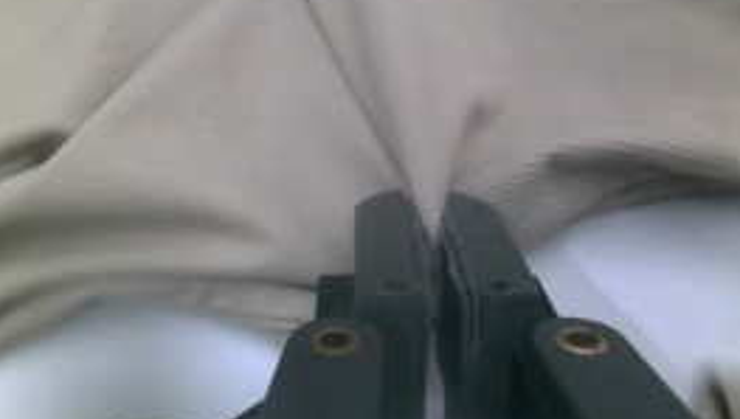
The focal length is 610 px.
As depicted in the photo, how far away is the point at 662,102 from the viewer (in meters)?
0.113

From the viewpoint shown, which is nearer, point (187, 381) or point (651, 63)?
point (187, 381)

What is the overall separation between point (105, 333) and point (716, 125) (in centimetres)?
11.0

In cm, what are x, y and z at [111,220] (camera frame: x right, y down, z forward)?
(-4.4, 0.2, 10.3)

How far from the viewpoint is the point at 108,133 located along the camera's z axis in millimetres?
112

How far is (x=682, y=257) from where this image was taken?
3.84 inches

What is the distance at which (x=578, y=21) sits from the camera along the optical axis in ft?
0.418

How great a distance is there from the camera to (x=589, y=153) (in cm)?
10.3

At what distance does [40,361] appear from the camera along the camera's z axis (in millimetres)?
98

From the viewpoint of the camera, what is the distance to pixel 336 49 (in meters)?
0.128

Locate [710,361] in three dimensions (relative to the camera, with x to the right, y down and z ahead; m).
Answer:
(0.051, 0.023, 0.092)

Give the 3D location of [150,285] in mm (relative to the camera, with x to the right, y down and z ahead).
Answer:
(-36, 12, 100)

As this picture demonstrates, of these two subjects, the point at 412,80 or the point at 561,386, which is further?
the point at 412,80

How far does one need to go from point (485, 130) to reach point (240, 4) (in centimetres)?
6.3

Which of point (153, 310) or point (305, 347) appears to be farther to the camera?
point (153, 310)

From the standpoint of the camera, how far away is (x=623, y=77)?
0.391 feet

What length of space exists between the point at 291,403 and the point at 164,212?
53mm

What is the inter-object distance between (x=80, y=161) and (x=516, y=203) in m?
0.075

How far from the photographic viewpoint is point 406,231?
0.298 feet

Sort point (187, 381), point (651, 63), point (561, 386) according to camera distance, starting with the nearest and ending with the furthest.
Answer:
point (561, 386)
point (187, 381)
point (651, 63)

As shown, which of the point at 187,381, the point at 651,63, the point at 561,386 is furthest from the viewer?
the point at 651,63

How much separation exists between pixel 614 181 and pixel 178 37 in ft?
0.300
